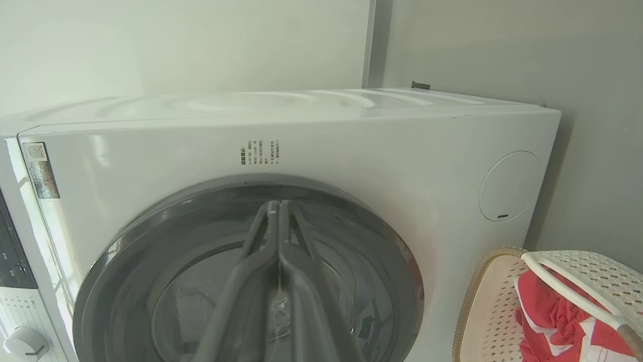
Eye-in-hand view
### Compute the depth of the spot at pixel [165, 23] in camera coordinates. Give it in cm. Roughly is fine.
Roughly 85 cm.

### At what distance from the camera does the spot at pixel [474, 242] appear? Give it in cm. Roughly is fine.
Roughly 49 cm.

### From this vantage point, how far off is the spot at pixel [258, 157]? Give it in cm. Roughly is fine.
Roughly 38 cm.

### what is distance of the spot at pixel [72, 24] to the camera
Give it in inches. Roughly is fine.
Roughly 31 in.

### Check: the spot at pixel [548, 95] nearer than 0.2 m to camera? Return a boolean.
False

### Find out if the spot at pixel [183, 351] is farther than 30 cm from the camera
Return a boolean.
True

